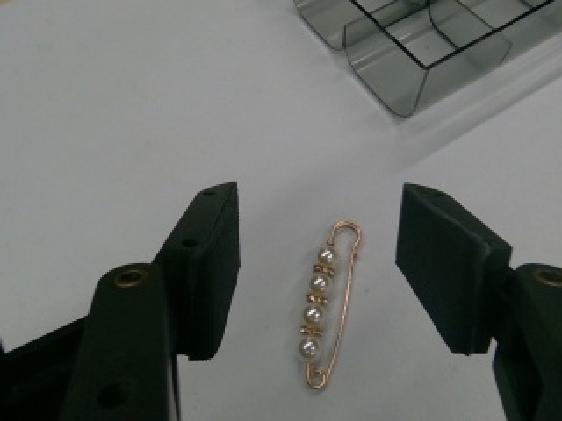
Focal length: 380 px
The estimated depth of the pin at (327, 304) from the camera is 6.8 inches.
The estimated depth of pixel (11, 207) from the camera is 8.4 inches.
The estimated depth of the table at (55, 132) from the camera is 9.2 inches.
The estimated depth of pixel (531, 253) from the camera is 6.7 inches.
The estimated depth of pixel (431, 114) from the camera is 8.2 inches.
